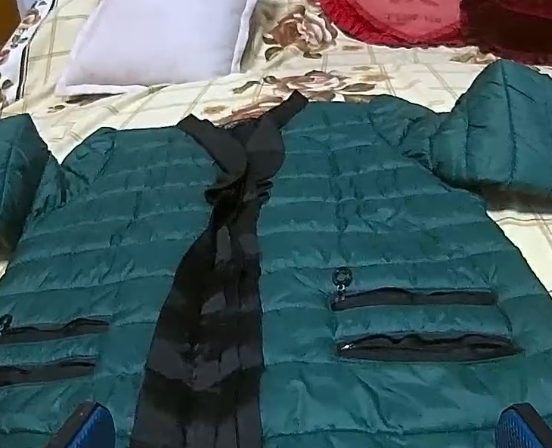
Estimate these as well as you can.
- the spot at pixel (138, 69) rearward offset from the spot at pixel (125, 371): 0.637m.
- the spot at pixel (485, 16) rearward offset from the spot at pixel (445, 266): 0.710m.
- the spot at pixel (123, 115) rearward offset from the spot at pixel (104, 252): 0.394m.
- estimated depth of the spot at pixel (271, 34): 1.072m.
